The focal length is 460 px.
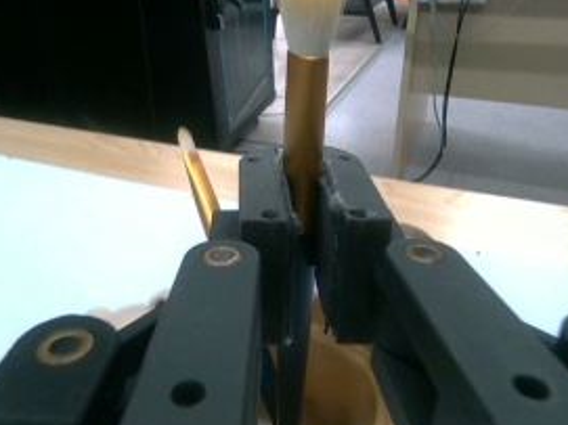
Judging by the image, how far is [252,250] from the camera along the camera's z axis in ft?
0.253

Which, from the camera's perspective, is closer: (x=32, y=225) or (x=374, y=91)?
(x=32, y=225)

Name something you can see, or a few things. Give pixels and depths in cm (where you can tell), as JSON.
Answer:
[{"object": "makeup brush", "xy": [304, 107], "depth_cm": 9.8}, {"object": "slim gold-handled brush", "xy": [198, 187]}, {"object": "tan pot", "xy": [344, 390]}]

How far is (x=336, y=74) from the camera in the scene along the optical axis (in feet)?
8.531

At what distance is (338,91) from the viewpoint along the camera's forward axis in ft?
7.804

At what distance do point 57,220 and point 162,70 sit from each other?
1.111 meters

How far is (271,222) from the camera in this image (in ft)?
0.276

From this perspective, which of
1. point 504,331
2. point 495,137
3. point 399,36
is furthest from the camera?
point 399,36

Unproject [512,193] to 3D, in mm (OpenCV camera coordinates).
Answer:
(785, -66, 1600)

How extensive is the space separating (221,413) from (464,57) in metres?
1.441

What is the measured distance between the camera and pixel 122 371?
2.42 inches

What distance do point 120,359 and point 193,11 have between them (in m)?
1.426

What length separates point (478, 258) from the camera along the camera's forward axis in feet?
0.919

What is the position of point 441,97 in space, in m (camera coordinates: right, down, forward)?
(0.472, -0.348, 1.383)

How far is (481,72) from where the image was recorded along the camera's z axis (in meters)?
1.317

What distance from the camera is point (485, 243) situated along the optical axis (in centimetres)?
31.6

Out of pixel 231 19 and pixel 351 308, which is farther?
pixel 231 19

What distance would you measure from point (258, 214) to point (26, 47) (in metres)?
1.468
